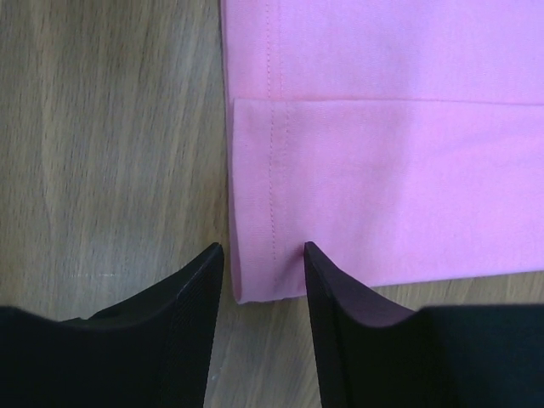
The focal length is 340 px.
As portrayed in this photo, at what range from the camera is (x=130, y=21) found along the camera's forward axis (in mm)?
134

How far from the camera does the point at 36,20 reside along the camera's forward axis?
0.427ft

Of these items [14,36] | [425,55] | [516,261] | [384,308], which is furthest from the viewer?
[516,261]

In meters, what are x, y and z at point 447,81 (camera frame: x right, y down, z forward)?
(0.081, -0.059, 0.155)

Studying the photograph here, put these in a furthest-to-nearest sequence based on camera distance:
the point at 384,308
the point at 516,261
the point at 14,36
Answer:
the point at 516,261 > the point at 14,36 > the point at 384,308

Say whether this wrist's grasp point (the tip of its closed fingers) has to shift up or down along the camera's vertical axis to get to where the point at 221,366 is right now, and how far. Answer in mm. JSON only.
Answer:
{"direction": "down", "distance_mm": 60}

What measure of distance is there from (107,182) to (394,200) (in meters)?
0.130

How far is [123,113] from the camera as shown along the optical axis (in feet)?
0.458

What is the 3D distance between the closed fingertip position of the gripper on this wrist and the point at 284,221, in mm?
16

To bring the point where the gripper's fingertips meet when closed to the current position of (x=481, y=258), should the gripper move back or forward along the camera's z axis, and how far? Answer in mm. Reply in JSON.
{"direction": "forward", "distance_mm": 24}

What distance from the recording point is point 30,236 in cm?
14.3

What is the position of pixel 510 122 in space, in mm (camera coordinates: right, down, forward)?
(116, -41, 163)

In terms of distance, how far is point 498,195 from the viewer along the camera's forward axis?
6.64 inches

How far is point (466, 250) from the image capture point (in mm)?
171

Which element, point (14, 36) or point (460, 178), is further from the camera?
point (460, 178)

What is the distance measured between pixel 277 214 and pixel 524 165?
0.420 ft

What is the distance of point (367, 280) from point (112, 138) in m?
0.132

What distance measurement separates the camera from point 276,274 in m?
0.156

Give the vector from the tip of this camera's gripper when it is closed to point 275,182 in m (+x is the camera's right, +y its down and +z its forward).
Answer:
(0.006, -0.030, 0.001)

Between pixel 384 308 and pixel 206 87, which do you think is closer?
pixel 384 308

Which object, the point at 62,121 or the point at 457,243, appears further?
the point at 457,243

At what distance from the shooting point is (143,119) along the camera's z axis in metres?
0.141

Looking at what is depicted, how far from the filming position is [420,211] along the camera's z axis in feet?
0.533

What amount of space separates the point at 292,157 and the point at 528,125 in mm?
120

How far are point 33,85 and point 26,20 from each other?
0.024m

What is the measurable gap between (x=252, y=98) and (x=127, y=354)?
0.116 m

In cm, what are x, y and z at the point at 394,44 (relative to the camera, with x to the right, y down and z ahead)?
(5.4, -7.3, 14.9)
